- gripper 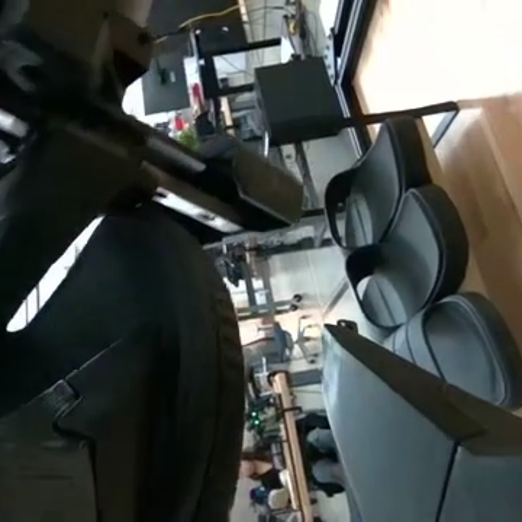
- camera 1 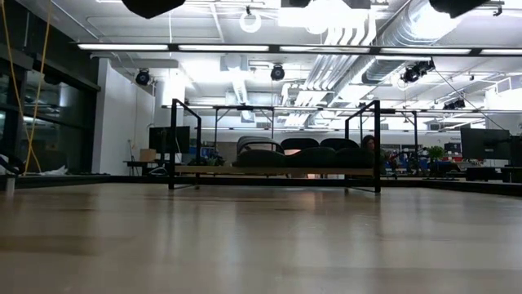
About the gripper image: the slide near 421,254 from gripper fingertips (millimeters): 347
